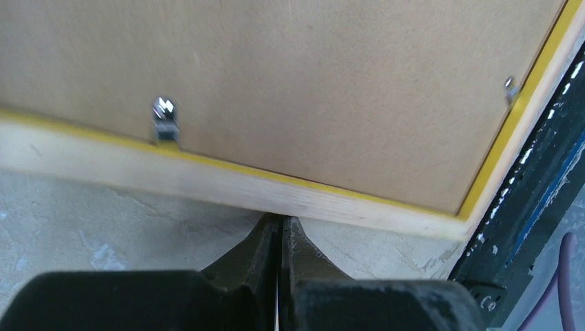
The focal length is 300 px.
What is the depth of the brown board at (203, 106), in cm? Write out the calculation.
Physical size ≈ 24.6 cm
Edge pixels: (10, 106), (506, 106)
Apparent size = 506 - 10 = 496 px
Depth = focal length × physical size / apparent size = 300 × 24.6 / 496 = 14.9 cm
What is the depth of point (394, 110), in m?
0.154
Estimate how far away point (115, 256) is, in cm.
12.5
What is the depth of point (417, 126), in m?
0.165
